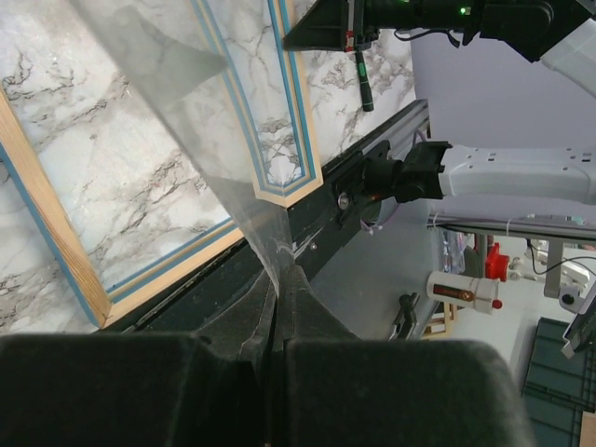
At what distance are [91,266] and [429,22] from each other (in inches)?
15.49

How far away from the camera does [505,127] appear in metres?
0.749

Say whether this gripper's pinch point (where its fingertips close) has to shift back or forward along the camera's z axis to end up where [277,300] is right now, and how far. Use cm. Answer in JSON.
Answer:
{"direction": "back", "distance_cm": 4.7}

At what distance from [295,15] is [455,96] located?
1.533 feet

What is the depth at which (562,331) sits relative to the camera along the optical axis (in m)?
2.428

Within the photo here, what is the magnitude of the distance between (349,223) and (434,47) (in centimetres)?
42.8

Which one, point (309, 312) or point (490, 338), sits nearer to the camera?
point (309, 312)

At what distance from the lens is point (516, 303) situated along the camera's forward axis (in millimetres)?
2717

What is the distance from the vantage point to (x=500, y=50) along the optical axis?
2.232 ft

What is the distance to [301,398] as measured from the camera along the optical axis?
0.031m

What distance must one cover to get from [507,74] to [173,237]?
0.693 metres

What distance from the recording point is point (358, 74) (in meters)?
0.600

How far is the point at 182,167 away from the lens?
367 mm

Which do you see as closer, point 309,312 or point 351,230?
point 309,312

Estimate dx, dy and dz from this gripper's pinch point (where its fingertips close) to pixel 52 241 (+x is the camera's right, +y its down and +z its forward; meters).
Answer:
(-0.189, -0.008, 0.136)

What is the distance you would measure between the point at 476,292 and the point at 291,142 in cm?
65.3

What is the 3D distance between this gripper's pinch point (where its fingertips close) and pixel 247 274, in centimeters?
31.7

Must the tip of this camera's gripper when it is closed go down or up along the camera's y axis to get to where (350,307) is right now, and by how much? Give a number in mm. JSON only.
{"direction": "down", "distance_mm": 127}

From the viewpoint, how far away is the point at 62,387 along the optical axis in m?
0.031

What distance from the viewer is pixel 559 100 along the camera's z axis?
0.668 metres

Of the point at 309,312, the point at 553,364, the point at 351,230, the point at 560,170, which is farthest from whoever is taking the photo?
the point at 553,364

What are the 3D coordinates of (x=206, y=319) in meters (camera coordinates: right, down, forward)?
(-0.107, 0.104, 0.414)

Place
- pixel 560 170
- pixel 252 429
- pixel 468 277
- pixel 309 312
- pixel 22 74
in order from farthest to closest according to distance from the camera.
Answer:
1. pixel 468 277
2. pixel 560 170
3. pixel 22 74
4. pixel 309 312
5. pixel 252 429

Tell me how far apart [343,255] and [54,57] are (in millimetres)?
473

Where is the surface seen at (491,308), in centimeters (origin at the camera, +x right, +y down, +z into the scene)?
(46.7, 19.7, 88.5)

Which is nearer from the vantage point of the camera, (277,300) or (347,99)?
(277,300)

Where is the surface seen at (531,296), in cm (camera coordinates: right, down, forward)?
(173.4, 51.6, 271.3)
